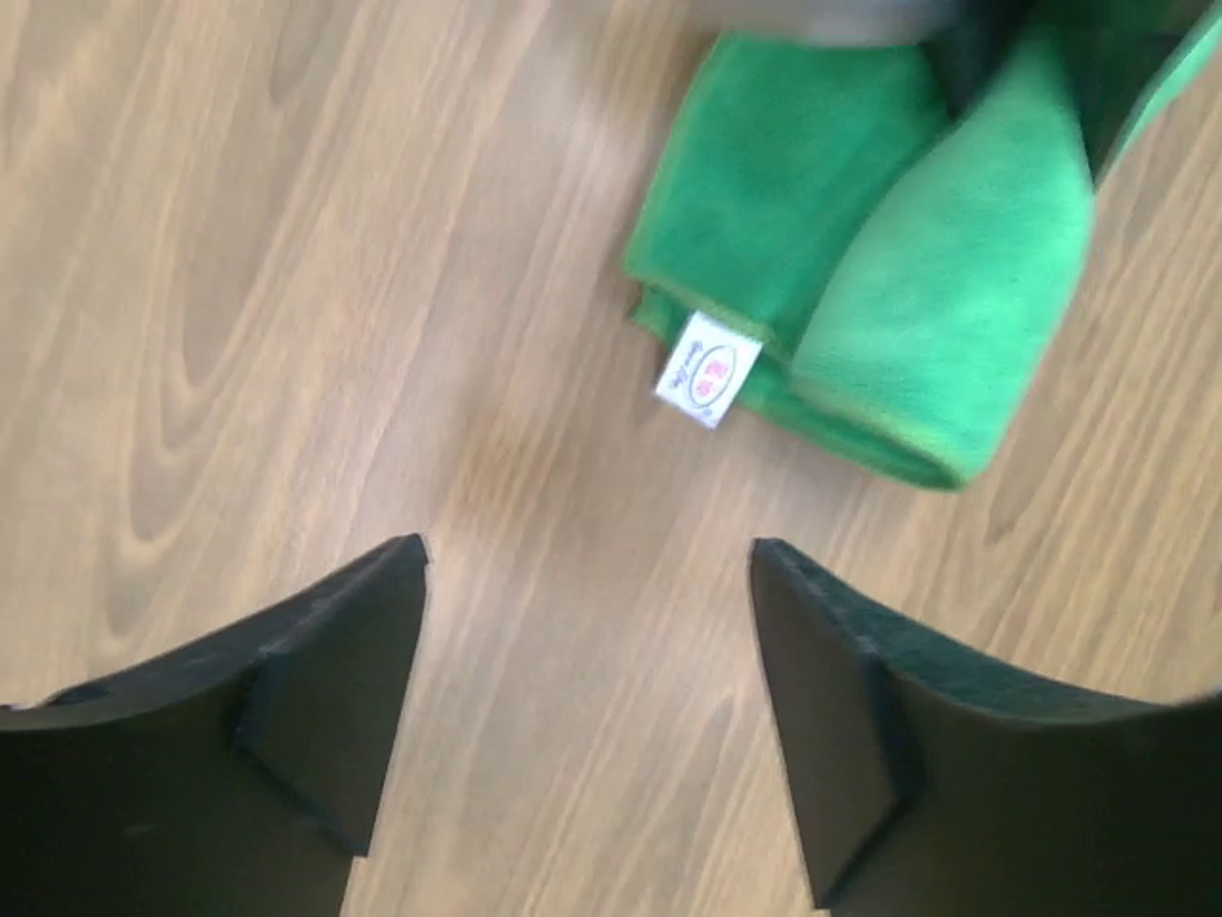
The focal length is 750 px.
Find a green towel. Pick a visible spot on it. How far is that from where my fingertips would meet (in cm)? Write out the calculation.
Where the fingertips would meet: at (587, 550), depth ~ 14.9 cm
Green towel: at (898, 247), depth ~ 21.0 cm
Forward = object depth - fingertip depth = 21.0 - 14.9 = 6.1 cm
Right of the fingertips ~ 8.6 cm
Down from the fingertips ~ -7.9 cm
Straight-line distance = sqrt(forward**2 + right**2 + down**2) = sqrt(6.1**2 + 8.6**2 + (-7.9)**2) = 13.2 cm
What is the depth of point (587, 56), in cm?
24.4
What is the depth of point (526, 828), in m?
0.276
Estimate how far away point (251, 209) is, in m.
0.245
